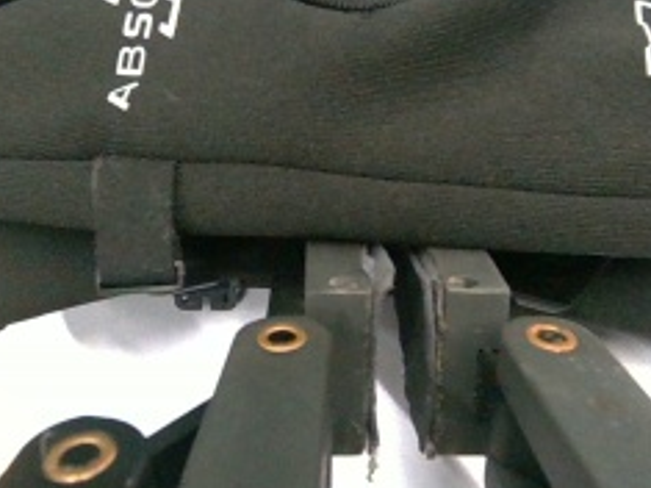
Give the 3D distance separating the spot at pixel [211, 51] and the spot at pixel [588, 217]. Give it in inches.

~2.7 inches

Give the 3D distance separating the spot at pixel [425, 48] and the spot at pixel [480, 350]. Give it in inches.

~1.7 inches

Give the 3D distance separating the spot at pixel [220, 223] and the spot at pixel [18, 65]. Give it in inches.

~2.3 inches

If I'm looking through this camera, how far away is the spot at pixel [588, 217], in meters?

Looks like 0.084 meters.

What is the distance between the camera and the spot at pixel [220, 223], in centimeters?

That's 8.9 centimeters.

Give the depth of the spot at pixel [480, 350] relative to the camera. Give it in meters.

It's about 0.081 meters away.

